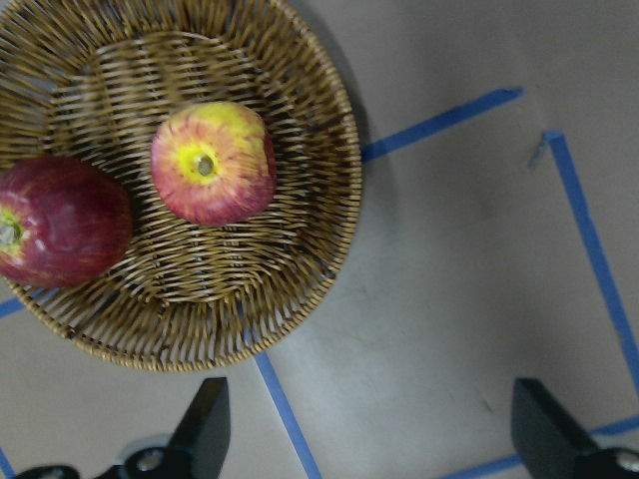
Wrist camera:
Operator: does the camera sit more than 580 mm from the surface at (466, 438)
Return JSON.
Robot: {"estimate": false}
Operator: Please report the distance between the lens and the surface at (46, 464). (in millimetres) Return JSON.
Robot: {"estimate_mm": 361}
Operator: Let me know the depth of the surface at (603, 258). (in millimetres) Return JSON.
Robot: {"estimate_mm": 295}
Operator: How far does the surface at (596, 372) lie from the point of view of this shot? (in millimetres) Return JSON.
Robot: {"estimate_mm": 306}
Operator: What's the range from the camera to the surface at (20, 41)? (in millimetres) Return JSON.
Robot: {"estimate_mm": 275}
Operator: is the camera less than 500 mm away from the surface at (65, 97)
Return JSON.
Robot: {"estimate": true}
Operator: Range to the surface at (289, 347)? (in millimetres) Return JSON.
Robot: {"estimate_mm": 321}
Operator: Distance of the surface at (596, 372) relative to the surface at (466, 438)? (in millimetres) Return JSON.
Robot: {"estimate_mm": 97}
